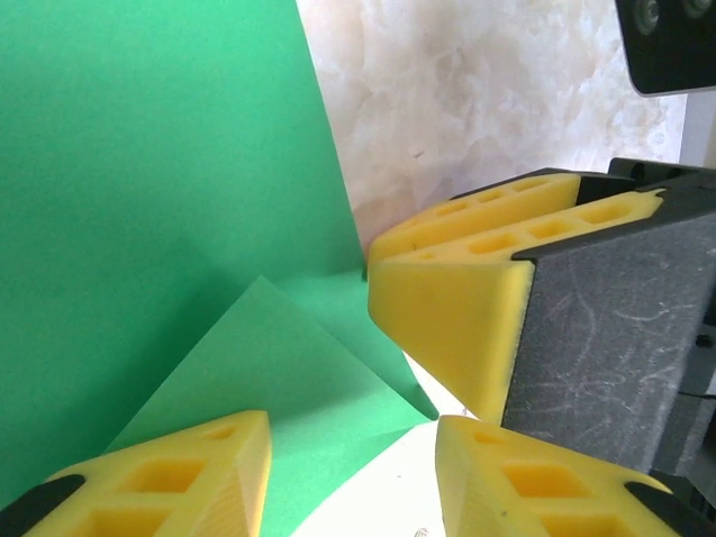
Prompt: If I'm looking through this camera, how far away is pixel column 224, row 255 in cm?
Response: 9.8 cm from the camera.

Prompt: Please identify which of pixel column 368, row 379 and pixel column 83, row 166 is nearest the camera.
Response: Pixel column 83, row 166 sits closer.

Prompt: i need the depth for pixel column 79, row 88
Give it in cm.
Response: It's about 7.4 cm away.

Prompt: For this image, determine the depth of pixel column 414, row 416. Give it in cm.
Response: 13.9 cm.

Prompt: I need the actual distance from pixel column 224, row 255 to pixel column 79, row 88, not the on-screen one. Give it in cm.
Response: It's about 4.1 cm.

